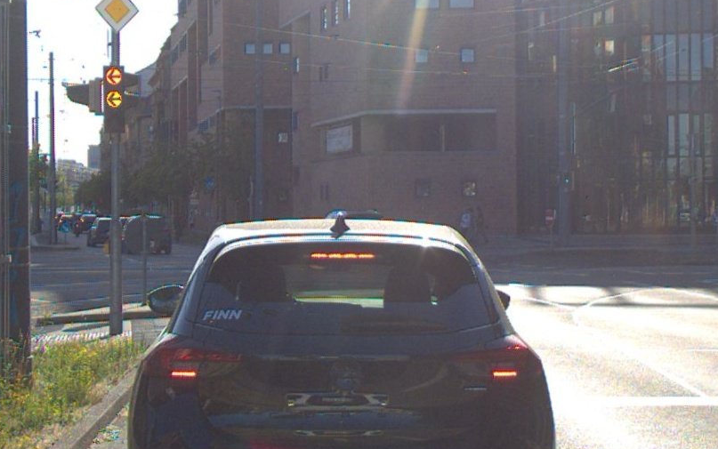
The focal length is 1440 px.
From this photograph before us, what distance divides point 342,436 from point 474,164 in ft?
229

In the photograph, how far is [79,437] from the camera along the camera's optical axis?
888 cm

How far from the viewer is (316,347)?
17.5 feet

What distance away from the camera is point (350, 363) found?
5229mm

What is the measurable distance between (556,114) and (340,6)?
45.6 feet

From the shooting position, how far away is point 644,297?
1011 inches

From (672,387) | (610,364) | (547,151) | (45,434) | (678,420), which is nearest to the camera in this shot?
(45,434)

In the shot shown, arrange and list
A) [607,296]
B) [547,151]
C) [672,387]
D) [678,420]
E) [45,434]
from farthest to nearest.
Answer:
[547,151] > [607,296] > [672,387] > [678,420] > [45,434]

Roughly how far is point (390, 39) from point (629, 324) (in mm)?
55784

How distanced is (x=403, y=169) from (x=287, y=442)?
6971cm

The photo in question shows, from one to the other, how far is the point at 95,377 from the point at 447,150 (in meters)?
63.6

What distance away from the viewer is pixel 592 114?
73151mm

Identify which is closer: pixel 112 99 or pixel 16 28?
pixel 16 28

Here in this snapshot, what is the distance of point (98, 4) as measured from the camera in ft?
58.0

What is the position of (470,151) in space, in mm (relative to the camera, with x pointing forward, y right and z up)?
(74608, 5792, 3613)

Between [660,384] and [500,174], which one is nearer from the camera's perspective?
[660,384]

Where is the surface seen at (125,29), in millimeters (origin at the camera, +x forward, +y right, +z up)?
(18128, -2947, 2343)

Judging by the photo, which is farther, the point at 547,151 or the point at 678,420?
the point at 547,151

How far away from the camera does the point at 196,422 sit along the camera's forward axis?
5.38 m

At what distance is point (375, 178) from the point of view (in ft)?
245

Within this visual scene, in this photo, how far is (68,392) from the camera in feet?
35.1

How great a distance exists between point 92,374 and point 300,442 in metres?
6.11

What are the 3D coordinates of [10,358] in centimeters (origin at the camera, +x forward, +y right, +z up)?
(1032, -250, -92)
